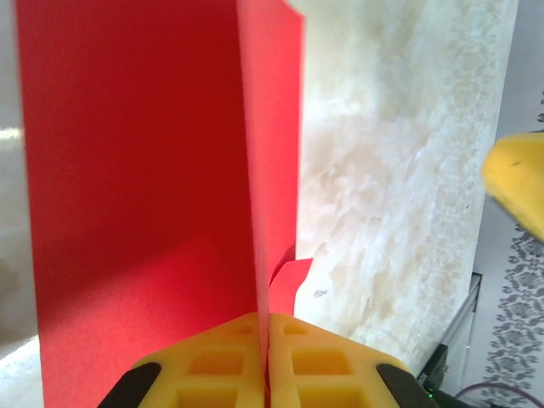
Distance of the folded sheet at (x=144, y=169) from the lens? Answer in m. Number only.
0.100
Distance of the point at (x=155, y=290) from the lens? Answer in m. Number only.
0.111
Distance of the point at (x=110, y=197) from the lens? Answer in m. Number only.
0.094
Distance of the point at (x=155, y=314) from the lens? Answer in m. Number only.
0.113
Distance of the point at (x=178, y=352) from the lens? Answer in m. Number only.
0.069
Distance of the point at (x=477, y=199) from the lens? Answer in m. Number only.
0.469
